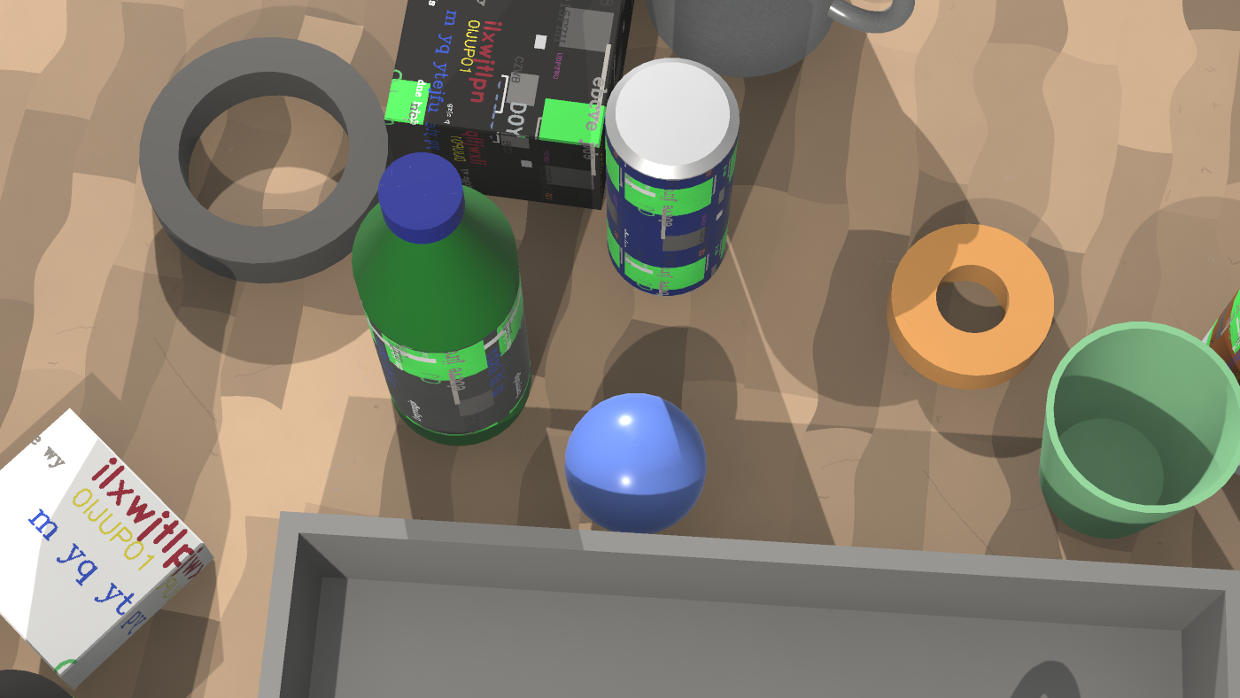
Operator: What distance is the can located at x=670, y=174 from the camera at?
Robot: Maybe 85.6 cm.
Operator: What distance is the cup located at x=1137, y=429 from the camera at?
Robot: Maybe 95.4 cm.
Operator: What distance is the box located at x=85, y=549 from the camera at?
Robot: Maybe 91.4 cm.
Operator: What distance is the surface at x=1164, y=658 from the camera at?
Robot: Maybe 92.1 cm.
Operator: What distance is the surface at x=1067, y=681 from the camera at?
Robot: Maybe 91.8 cm.
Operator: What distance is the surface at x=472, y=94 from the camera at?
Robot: Maybe 93.9 cm.
